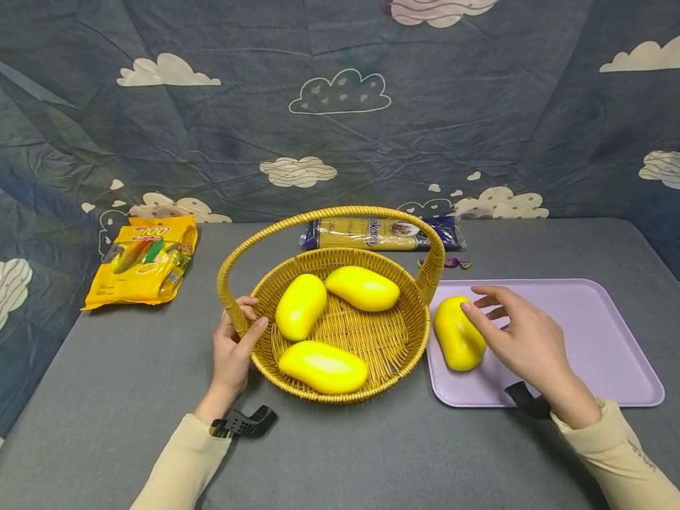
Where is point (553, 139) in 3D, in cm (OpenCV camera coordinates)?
(32.1, -19.3, 51.0)

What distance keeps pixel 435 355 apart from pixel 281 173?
0.40m

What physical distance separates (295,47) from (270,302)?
0.37m

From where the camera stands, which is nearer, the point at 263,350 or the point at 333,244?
the point at 263,350

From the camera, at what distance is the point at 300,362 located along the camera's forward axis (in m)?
0.45

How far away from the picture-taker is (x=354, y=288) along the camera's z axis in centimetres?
51.6

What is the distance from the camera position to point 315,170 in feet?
1.90

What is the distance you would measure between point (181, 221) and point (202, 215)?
1.69 inches

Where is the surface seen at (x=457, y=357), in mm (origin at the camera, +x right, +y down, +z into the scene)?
(158, 152, 456)

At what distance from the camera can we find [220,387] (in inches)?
16.48

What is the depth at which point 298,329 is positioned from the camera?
0.48 meters

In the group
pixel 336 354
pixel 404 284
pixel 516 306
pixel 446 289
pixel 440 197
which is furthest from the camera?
pixel 440 197

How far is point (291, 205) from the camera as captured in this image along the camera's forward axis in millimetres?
652

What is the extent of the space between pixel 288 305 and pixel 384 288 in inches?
5.70

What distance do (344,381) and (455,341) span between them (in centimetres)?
16.1

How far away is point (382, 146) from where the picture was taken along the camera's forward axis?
20.82 inches

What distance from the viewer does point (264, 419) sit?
42.6 centimetres

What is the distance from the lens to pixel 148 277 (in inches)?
21.73

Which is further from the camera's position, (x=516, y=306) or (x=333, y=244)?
(x=333, y=244)

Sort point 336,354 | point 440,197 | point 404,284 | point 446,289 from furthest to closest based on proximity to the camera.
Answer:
point 440,197, point 446,289, point 404,284, point 336,354

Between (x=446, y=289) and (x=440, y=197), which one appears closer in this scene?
(x=446, y=289)

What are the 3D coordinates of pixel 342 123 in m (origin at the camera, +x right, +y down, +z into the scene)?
(0.004, -0.210, 0.491)

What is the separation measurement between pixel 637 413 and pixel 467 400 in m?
0.21
